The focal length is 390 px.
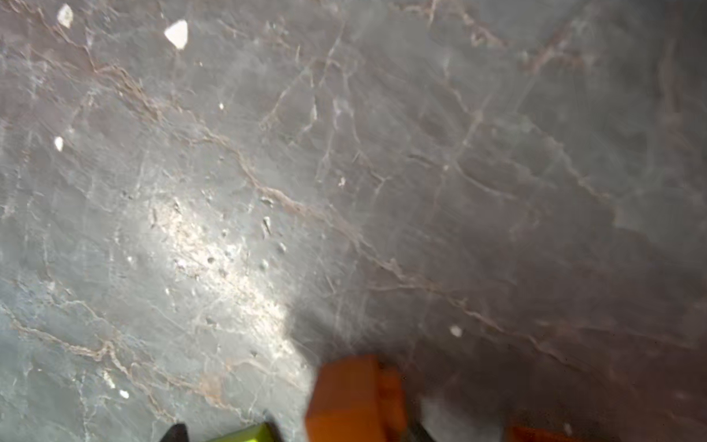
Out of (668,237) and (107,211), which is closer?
(668,237)

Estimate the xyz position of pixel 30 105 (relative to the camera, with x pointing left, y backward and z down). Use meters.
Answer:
(0.127, -0.134, -0.043)

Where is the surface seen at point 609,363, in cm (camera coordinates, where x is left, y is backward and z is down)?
(-6.7, -11.7, 3.6)

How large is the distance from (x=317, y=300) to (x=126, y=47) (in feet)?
0.349

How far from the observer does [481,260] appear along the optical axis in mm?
119

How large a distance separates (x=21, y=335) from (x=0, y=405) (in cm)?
3.6

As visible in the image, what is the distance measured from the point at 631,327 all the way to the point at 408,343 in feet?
0.187

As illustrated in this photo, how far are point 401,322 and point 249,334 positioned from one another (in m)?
0.052

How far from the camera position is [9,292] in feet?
0.472

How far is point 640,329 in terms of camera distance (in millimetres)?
115

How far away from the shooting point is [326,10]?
117 mm

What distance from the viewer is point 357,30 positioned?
0.383 ft

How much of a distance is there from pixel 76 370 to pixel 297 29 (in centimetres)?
15.0

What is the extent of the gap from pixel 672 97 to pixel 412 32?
0.211ft

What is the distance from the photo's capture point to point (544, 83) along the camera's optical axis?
0.369ft

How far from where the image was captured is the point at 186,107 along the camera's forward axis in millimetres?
126

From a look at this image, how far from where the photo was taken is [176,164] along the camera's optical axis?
0.128 m

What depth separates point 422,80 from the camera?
0.116 metres

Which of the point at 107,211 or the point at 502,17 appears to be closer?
the point at 502,17

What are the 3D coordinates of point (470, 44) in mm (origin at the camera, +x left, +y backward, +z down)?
(-31, -114, -45)
